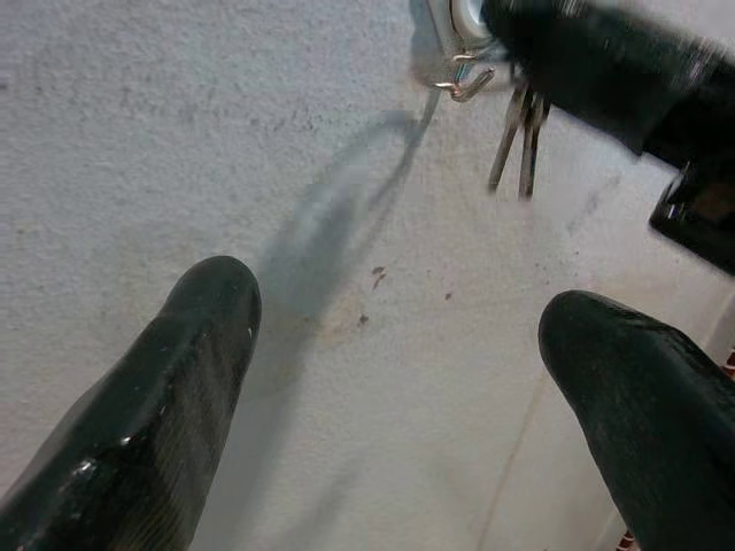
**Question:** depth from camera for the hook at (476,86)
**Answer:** 8.1 inches

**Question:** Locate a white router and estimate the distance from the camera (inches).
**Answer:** not visible

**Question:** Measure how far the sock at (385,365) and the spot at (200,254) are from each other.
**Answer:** sock not found

